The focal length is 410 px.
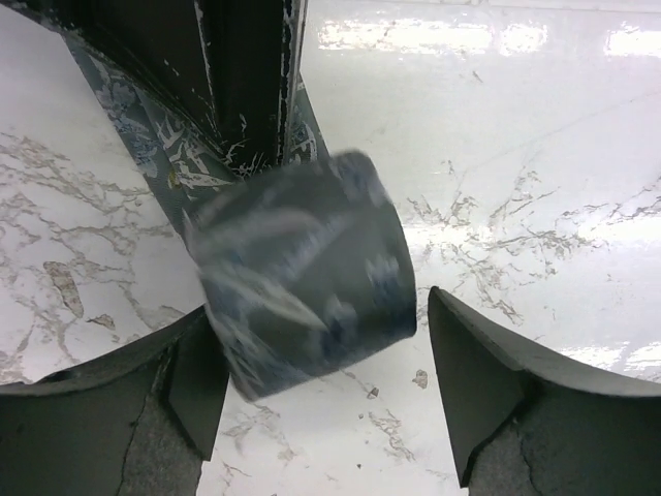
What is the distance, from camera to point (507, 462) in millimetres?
83

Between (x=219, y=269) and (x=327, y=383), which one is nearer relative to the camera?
(x=219, y=269)

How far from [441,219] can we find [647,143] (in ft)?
0.331

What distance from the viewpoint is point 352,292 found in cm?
11.1

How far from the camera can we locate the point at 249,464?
0.675 feet

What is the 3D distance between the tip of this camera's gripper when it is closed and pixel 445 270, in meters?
0.066

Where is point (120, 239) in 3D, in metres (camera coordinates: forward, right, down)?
(0.169, -0.090, -0.004)

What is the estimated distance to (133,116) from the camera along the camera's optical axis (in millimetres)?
149

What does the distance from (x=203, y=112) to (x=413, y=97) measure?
0.278ft

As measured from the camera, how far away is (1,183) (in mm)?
158

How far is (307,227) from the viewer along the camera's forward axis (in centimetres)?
10.9

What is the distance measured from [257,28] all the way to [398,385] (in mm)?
168

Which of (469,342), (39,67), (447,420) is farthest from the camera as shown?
(39,67)

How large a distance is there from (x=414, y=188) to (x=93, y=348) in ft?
0.524

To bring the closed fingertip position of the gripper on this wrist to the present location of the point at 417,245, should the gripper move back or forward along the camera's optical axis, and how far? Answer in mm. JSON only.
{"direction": "forward", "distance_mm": 35}

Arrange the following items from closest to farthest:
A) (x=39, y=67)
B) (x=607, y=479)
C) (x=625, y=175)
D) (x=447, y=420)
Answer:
(x=607, y=479) → (x=447, y=420) → (x=39, y=67) → (x=625, y=175)

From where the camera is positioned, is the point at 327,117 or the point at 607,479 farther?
the point at 327,117

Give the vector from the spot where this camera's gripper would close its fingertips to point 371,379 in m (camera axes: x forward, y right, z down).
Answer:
(0.051, 0.019, 0.046)

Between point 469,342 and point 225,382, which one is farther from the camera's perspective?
point 225,382

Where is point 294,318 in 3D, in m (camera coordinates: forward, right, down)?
(0.109, -0.011, 0.019)

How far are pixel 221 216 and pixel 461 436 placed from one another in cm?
9.0

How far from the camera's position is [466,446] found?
0.355ft

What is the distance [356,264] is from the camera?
111 millimetres

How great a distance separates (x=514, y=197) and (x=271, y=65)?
126 mm

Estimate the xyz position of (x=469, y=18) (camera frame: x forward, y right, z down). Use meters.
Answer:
(0.160, 0.053, -0.092)

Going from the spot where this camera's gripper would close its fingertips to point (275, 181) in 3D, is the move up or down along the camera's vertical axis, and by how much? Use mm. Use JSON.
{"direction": "up", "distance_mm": 38}

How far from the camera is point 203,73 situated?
0.380 ft
